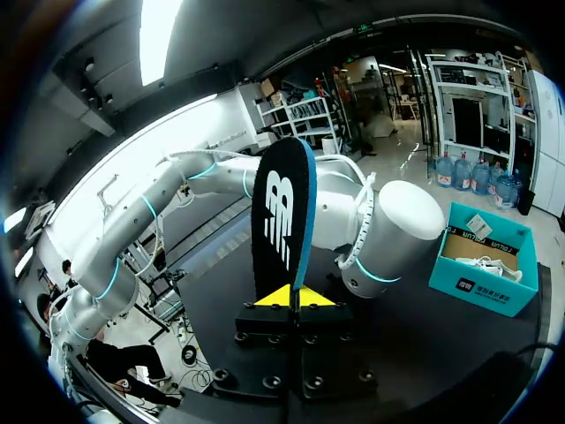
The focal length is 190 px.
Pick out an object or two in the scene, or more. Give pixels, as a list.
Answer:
- shoebox (481, 286)

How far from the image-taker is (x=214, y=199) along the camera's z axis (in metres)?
1.835

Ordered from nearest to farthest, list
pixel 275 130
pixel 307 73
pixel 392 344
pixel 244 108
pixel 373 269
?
pixel 373 269 → pixel 392 344 → pixel 307 73 → pixel 244 108 → pixel 275 130

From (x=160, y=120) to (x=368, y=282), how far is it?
4923mm

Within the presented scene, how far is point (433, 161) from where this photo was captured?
218.9 centimetres

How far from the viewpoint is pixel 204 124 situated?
152.68 inches

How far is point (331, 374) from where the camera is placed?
49 mm

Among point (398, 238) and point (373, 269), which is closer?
point (398, 238)

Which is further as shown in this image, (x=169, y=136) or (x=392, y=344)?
(x=169, y=136)

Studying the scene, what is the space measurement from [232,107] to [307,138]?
224.5 centimetres

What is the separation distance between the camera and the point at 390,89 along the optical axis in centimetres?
415.7

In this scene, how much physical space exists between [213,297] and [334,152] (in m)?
3.506

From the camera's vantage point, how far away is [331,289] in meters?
0.608

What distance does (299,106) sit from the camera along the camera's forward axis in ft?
11.232

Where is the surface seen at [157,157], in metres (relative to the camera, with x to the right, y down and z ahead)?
(-3.295, -1.424, 3.354)

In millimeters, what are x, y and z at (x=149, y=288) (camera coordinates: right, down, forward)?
(-1579, 767, 1432)

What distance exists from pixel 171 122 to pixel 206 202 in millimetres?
3341

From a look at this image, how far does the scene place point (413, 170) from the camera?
2.531m
